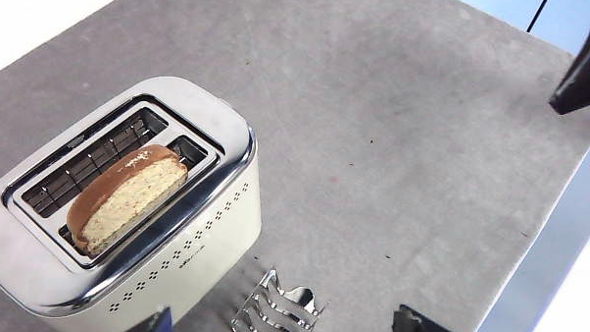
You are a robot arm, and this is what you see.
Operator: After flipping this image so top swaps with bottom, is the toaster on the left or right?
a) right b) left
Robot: b
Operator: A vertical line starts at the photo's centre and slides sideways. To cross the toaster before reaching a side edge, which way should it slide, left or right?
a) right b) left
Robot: b
